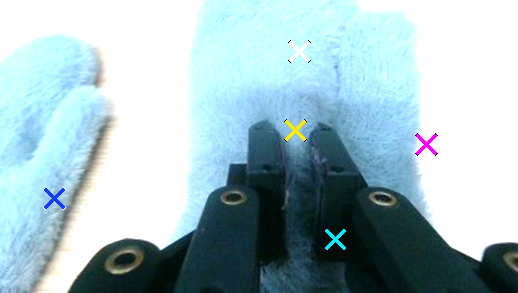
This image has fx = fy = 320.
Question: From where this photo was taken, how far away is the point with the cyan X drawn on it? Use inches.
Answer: Approx. 3.1 inches

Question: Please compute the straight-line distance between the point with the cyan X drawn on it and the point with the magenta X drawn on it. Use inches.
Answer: Approx. 4.8 inches

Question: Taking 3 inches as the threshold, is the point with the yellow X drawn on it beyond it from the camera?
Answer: Yes

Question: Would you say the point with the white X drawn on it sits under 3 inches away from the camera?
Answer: No

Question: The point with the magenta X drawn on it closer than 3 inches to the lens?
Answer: No

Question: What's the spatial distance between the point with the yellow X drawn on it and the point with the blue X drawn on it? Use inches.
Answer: Approx. 5.5 inches

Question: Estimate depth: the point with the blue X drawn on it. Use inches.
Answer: Approx. 6.7 inches

